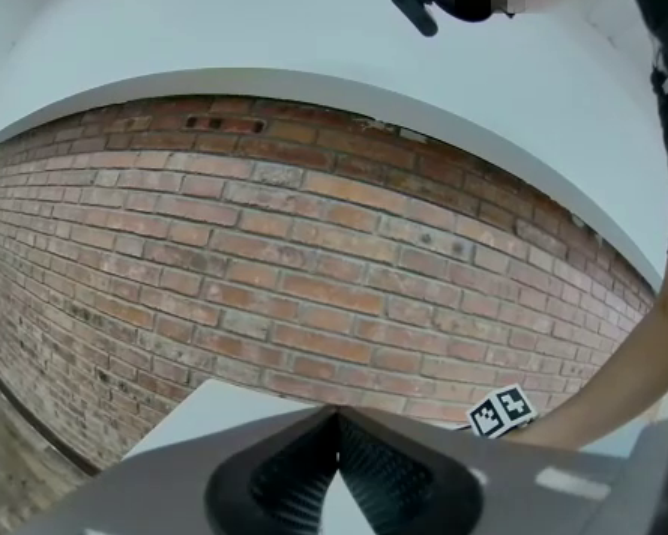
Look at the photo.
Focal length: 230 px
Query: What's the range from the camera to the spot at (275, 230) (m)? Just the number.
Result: 0.494
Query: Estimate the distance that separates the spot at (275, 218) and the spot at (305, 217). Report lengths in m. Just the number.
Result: 0.066
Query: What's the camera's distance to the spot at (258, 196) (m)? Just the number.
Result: 0.495
